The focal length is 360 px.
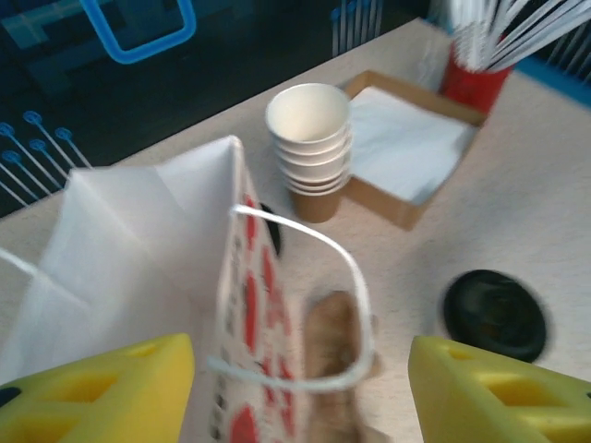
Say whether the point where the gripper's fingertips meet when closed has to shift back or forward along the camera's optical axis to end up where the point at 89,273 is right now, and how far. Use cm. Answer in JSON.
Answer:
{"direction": "forward", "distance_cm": 13.5}

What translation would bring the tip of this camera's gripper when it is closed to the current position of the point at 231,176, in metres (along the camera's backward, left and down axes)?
(-0.152, 0.045, -0.064)

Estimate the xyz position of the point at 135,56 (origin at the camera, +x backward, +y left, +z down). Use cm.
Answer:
(-50.8, 22.8, -23.4)

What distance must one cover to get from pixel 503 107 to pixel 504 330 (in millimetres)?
464

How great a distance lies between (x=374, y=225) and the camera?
0.497 meters

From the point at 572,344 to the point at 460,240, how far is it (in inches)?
6.44

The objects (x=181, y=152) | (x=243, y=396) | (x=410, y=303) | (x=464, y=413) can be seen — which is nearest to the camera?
(x=464, y=413)

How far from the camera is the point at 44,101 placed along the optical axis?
47.9 cm

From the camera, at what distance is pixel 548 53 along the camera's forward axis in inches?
26.04

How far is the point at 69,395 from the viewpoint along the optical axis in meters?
0.068

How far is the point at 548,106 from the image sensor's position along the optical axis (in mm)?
603

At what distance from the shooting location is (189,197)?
25.7 cm

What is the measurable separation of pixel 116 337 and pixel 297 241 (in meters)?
0.277

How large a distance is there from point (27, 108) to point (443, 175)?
0.575 metres

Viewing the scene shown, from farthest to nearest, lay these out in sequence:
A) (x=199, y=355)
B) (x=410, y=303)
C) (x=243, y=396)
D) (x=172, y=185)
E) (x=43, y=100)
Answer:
(x=43, y=100), (x=410, y=303), (x=199, y=355), (x=172, y=185), (x=243, y=396)

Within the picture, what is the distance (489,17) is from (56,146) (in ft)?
2.163

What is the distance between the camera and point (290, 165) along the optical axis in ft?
1.273

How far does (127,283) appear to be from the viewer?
27.2cm

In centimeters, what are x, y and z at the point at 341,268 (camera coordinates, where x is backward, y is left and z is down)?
(-46.4, -5.9, 6.1)

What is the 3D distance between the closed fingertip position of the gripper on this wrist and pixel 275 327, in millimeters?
239

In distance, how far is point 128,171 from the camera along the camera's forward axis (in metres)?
0.230

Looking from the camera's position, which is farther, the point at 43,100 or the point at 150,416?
the point at 43,100

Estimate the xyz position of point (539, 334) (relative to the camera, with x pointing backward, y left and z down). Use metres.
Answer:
(-0.290, -0.199, 0.093)

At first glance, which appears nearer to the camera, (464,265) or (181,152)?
(464,265)

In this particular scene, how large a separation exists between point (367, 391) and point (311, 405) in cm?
6.2

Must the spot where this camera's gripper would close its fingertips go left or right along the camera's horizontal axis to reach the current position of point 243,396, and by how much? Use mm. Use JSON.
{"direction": "left", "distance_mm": 30}

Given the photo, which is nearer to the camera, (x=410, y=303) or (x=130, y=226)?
(x=130, y=226)
